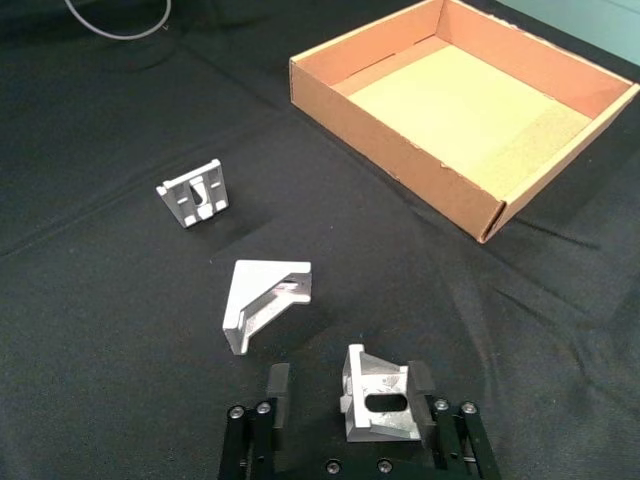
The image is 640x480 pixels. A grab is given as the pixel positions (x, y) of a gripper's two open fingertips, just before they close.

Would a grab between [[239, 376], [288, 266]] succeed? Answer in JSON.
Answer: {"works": true}

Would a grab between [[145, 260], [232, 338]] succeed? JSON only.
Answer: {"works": false, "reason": "finger_hits_object"}

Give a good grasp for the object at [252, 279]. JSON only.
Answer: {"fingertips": [[225, 383], [292, 260]]}

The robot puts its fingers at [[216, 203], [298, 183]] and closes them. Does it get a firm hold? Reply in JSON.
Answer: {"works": false, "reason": "finger_hits_object"}

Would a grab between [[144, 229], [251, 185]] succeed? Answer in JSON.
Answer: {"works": true}

